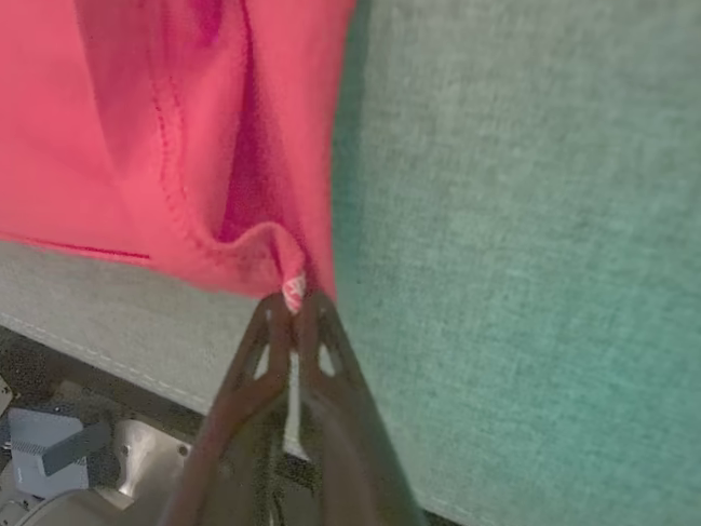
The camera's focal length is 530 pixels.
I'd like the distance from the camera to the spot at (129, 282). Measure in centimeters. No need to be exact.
15cm
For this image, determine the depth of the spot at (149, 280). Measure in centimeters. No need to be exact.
15cm
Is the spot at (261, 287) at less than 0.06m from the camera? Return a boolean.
false
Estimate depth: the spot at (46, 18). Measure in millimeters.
123mm
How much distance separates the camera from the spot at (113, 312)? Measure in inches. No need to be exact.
6in
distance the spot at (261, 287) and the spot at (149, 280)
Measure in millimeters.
53mm
